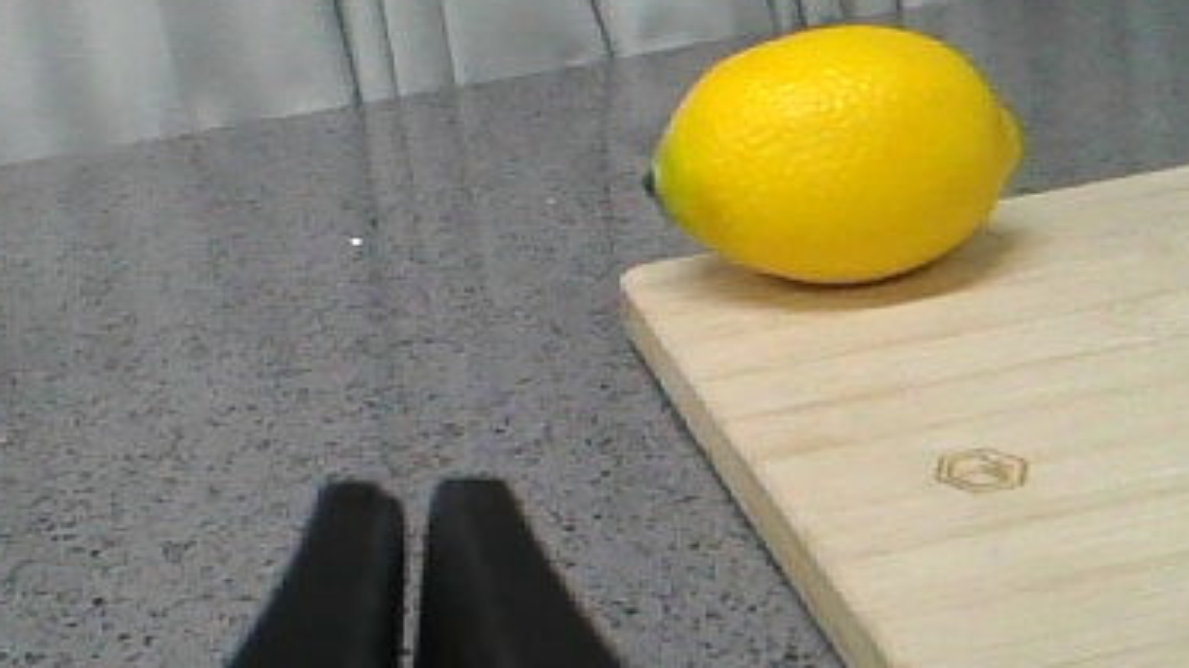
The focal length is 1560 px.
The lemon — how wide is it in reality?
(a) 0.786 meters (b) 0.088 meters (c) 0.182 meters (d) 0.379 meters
(b) 0.088 meters
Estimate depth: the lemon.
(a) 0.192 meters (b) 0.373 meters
(b) 0.373 meters
